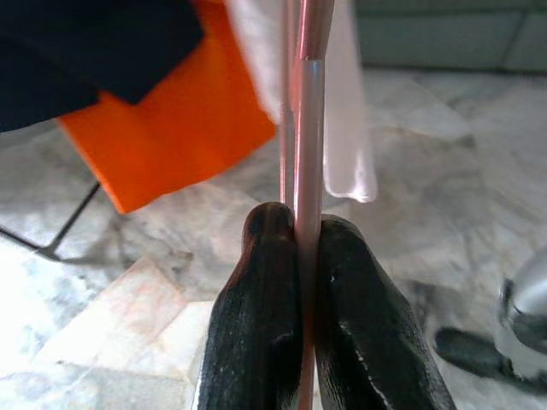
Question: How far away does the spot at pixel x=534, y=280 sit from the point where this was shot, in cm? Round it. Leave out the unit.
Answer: 34

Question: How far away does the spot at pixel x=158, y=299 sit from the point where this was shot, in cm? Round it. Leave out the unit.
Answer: 81

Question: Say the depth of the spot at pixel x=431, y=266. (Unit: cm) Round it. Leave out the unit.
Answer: 76

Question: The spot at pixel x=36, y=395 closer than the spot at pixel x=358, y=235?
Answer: no

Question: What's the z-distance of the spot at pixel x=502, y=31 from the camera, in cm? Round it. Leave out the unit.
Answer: 89

